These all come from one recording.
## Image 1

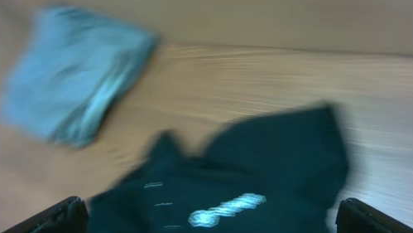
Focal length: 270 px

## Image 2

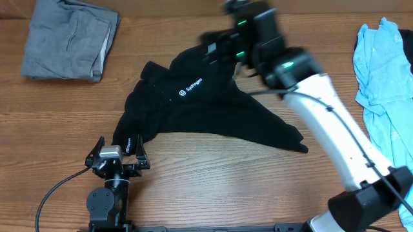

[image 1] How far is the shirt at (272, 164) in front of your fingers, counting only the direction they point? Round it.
0.26 meters
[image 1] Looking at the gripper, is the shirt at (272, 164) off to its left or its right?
right
